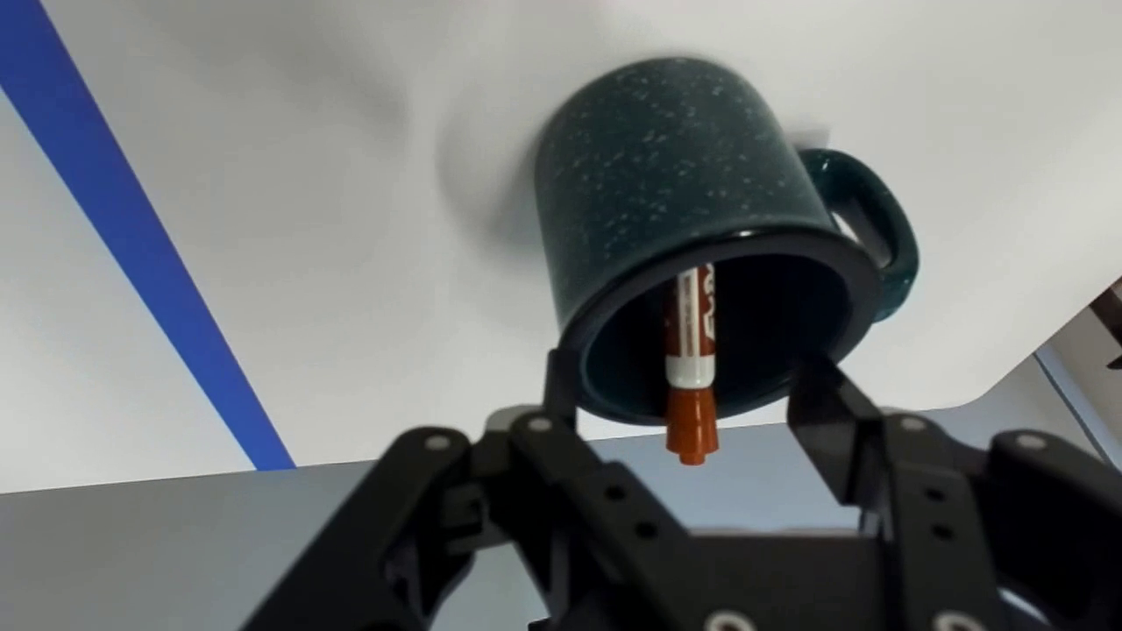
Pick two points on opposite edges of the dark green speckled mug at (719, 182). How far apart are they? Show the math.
Physical span ≈ 12.3 cm
Edge pixels: (700, 61), (755, 407)
Span in pixels = √((755 − 700)² + (407 − 61)²) = 350 px
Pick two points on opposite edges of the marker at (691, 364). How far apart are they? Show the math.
Physical span ≈ 1.7 cm
Edge pixels: (665, 365), (714, 364)
Span in pixels = √((714 − 665)² + (365 − 364)²) = 49 px
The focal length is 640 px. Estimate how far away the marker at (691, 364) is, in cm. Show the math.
Distance = focal length × physical span ÷ span in pixels = 640 × 1.7 ÷ 49 = 22.2 cm
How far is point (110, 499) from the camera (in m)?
1.05
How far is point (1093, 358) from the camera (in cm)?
136.0
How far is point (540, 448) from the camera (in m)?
0.12
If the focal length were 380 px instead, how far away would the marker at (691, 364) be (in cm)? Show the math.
Distance = focal length × physical span ÷ span in pixels = 380 × 1.7 ÷ 49 = 13.2 cm
